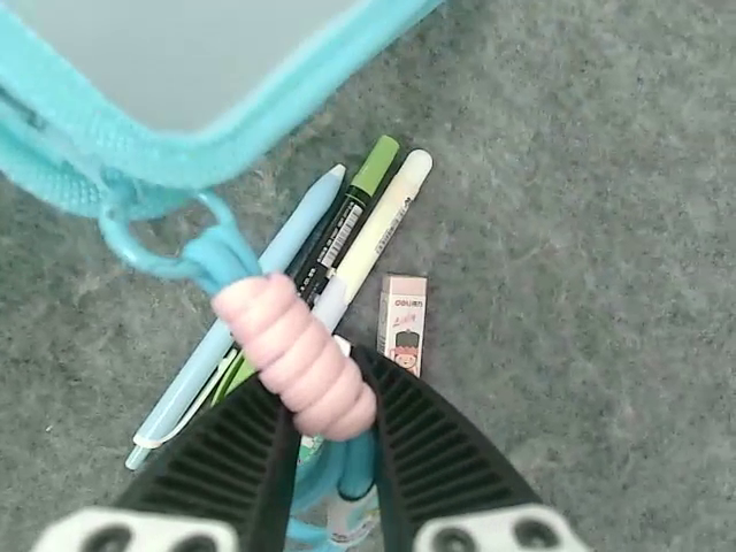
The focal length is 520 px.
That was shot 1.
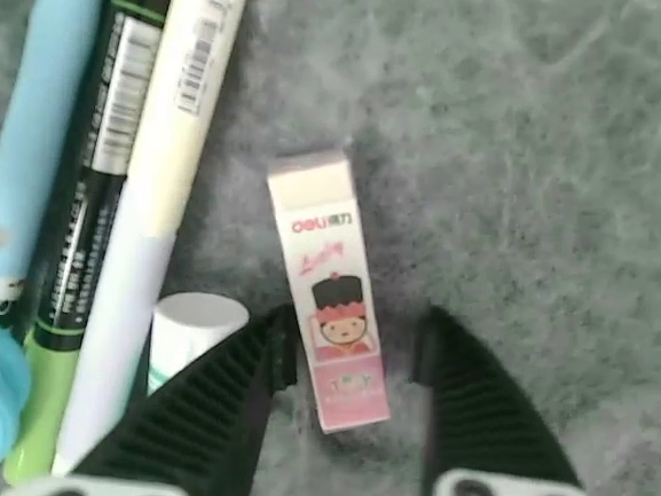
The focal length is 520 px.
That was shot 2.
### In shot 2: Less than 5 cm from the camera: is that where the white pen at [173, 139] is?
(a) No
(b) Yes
a

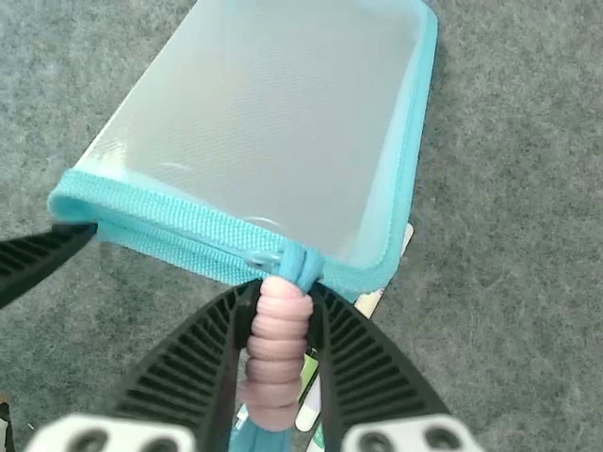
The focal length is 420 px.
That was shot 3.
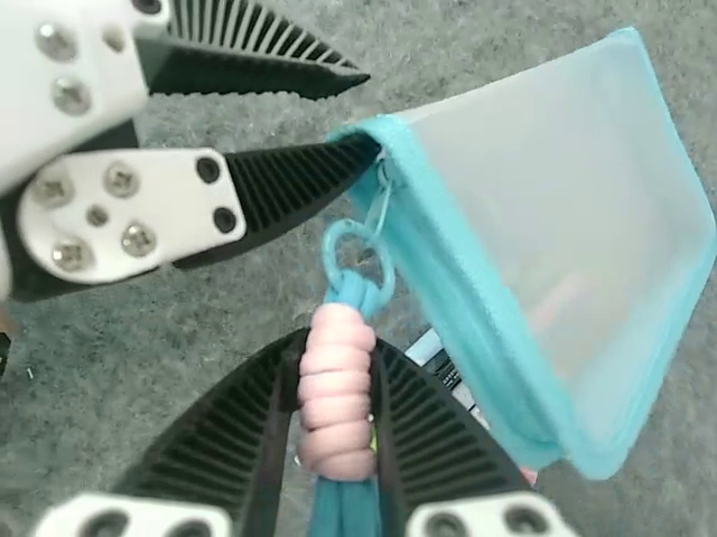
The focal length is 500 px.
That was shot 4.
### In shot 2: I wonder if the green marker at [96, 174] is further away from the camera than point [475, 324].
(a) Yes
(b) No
b

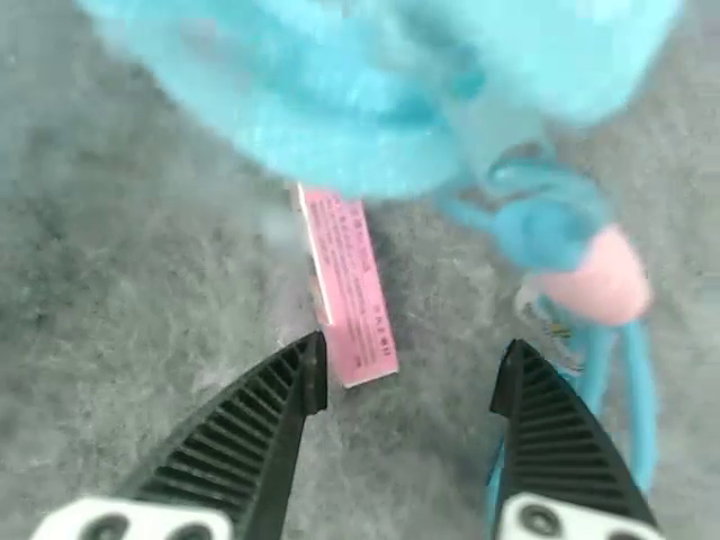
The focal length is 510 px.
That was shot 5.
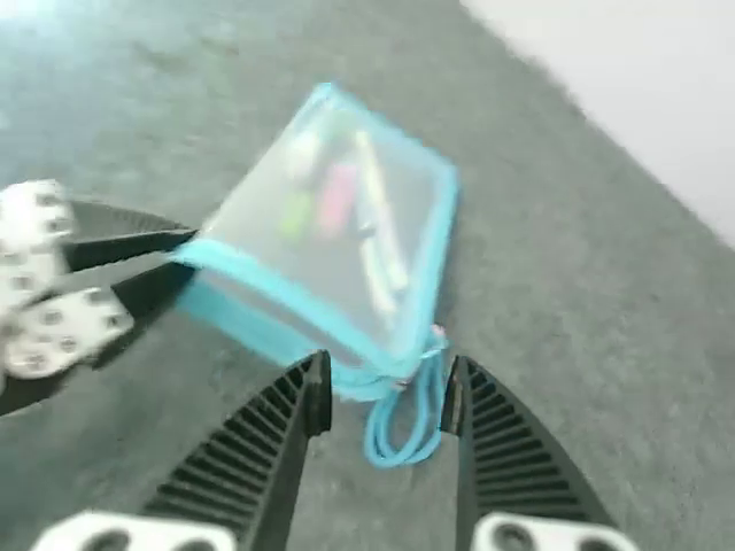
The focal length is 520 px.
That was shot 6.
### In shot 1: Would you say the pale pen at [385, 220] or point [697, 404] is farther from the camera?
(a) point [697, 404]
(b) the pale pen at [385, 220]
a

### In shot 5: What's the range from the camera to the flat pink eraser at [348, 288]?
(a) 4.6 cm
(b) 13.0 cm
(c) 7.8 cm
b

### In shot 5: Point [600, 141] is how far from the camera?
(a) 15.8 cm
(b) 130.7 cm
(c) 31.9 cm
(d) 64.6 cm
a

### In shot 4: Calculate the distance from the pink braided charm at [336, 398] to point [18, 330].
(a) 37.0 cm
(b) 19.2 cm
b

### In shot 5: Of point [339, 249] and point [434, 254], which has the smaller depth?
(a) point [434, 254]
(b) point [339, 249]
b

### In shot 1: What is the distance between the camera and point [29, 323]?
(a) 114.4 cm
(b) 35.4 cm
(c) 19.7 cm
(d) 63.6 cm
c

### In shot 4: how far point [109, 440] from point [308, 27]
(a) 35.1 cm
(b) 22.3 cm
b

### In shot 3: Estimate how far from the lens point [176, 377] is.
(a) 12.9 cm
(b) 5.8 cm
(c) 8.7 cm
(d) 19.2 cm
c

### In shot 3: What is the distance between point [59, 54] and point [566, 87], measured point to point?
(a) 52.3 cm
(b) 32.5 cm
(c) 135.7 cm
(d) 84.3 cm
b

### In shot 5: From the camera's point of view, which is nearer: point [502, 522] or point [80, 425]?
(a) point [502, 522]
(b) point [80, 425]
a

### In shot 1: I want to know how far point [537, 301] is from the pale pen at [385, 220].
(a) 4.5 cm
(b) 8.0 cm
b

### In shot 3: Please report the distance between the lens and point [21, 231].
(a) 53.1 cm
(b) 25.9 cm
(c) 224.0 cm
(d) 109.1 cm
b

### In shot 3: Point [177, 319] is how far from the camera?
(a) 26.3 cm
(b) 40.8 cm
a

